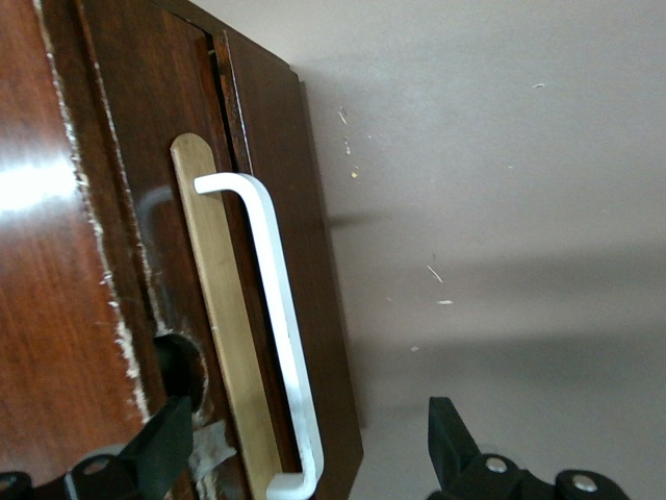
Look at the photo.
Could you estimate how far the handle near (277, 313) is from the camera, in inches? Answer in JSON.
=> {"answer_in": 7.2}
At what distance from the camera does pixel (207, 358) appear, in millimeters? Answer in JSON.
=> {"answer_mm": 175}
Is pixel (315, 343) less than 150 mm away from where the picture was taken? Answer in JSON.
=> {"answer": false}
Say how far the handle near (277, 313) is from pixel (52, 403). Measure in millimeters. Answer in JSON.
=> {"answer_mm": 97}
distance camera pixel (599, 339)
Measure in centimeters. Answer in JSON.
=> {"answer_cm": 29.0}
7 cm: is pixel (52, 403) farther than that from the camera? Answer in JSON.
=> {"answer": true}
